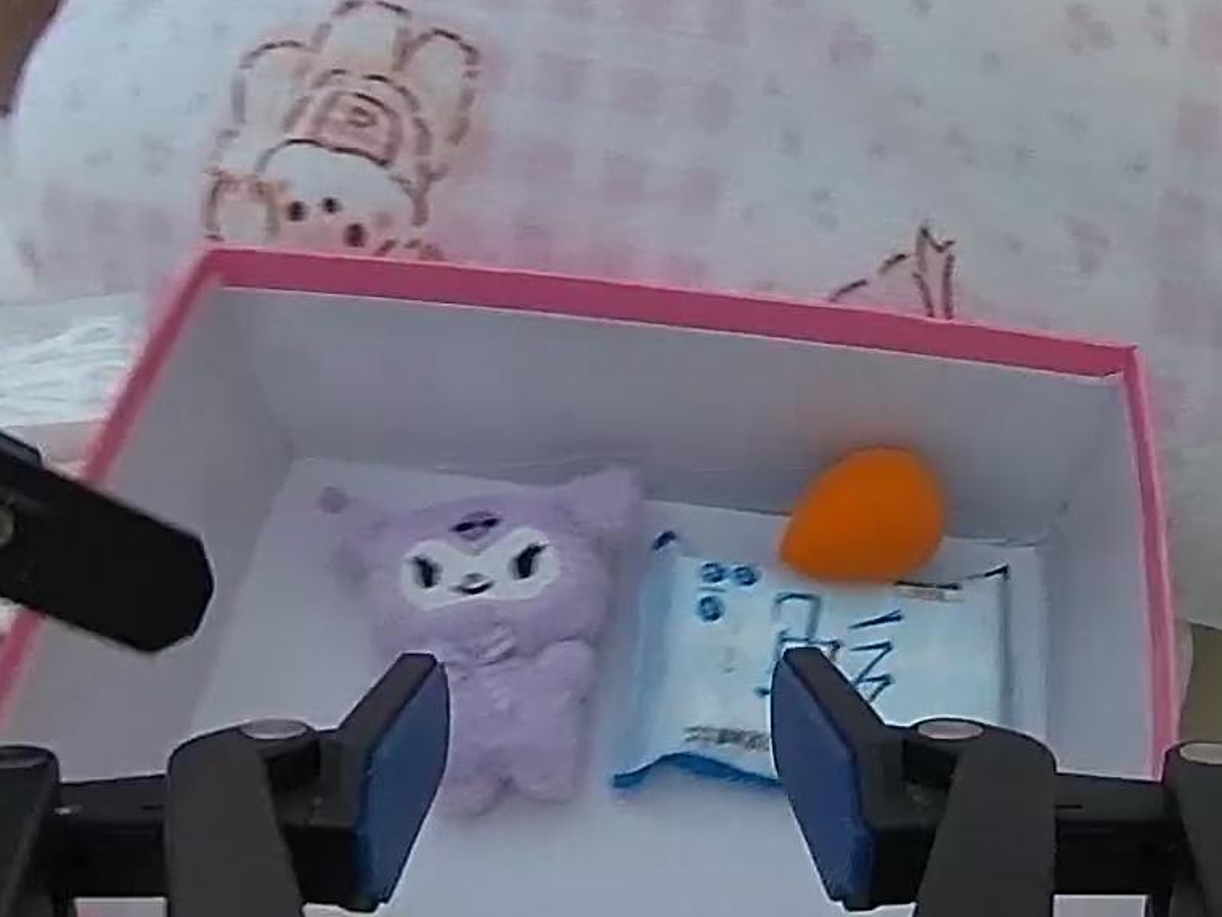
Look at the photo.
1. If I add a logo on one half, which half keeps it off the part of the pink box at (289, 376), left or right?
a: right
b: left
a
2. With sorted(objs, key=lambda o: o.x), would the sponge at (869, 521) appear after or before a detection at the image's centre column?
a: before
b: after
b
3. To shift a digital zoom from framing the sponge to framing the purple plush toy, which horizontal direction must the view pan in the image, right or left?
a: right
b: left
b
